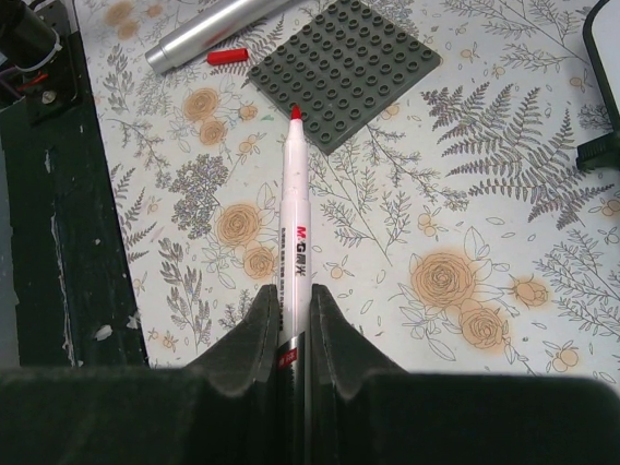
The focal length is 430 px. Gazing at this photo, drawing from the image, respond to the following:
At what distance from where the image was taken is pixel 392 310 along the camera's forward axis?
0.305 meters

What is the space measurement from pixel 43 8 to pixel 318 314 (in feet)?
2.164

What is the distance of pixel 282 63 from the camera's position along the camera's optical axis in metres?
0.411

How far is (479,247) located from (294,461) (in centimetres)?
24.7

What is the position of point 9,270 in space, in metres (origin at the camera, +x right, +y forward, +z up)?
(-0.301, 0.418, -0.038)

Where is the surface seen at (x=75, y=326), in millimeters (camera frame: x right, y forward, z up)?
(-208, 373, -84)

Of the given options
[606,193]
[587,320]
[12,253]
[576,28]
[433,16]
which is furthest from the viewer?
[12,253]

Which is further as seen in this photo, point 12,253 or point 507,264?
point 12,253

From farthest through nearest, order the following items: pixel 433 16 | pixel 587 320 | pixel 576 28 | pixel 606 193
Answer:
pixel 433 16 → pixel 576 28 → pixel 606 193 → pixel 587 320

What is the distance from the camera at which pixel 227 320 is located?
1.100ft

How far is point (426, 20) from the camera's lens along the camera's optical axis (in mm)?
395

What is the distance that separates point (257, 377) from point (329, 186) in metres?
0.294

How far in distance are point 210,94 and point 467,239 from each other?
0.939 feet

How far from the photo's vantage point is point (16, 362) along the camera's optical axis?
0.374 m

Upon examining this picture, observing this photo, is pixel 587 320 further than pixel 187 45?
No

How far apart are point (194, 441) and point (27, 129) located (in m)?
0.579

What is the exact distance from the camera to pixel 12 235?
43.5 cm

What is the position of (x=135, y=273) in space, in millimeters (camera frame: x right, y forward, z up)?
(-154, 374, -36)

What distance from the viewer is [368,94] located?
1.216ft

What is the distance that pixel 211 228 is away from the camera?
14.64 inches

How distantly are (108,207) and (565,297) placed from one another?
39.6 centimetres

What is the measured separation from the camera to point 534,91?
1.114ft
